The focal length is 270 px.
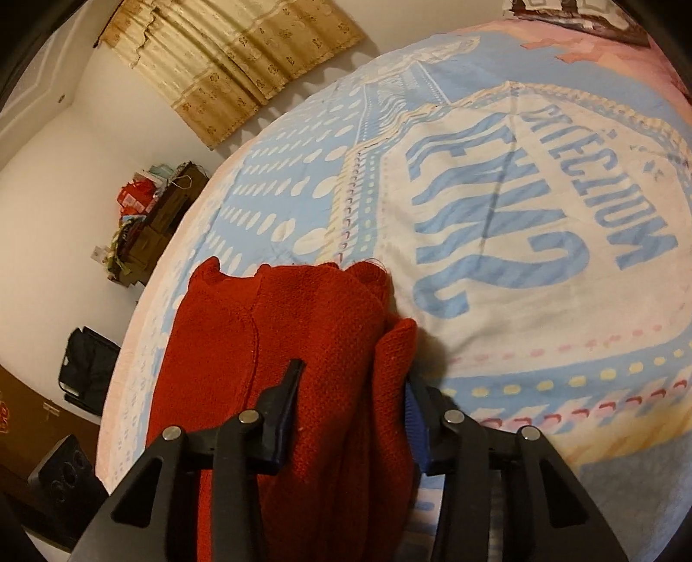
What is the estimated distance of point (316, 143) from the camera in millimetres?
355

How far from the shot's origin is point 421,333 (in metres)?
0.122

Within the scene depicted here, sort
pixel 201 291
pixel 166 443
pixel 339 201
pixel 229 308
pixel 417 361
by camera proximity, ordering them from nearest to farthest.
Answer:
pixel 166 443, pixel 417 361, pixel 229 308, pixel 201 291, pixel 339 201

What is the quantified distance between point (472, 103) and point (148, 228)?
7.001ft

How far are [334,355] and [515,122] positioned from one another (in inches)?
8.74

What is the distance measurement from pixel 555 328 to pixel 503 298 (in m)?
0.029

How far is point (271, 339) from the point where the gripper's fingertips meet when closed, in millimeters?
44

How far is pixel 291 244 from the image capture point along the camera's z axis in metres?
0.226

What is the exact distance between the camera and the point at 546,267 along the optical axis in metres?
0.098

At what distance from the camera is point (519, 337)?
3.65 inches

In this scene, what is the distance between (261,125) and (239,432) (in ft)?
7.516

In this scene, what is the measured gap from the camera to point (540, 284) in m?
0.096

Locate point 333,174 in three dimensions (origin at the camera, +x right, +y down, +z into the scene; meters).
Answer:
(-0.016, -0.128, 0.255)

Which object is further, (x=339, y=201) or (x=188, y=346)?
(x=339, y=201)

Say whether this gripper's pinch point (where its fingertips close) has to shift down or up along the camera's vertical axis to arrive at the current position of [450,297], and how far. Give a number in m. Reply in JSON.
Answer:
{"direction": "up", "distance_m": 0.037}

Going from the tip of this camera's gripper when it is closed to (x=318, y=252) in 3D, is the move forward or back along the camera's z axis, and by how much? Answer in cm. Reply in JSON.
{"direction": "forward", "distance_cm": 6.7}

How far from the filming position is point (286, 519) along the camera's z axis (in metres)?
0.065

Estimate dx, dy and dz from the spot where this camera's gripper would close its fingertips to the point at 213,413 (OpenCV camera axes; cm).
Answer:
(-8.1, 3.2, 0.3)

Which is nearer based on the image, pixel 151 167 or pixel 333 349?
pixel 333 349

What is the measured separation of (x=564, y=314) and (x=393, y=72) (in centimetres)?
56.5

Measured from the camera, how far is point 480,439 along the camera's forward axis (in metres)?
0.063

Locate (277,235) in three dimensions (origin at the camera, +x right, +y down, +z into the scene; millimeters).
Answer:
(-71, -63, 254)

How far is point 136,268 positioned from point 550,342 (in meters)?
2.130

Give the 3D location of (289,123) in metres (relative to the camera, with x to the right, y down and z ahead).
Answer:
(-0.165, -0.491, 0.620)

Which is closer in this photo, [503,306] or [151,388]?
[503,306]

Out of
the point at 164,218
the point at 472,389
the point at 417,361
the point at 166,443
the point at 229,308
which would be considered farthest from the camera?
the point at 164,218

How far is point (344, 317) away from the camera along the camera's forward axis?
0.360 feet
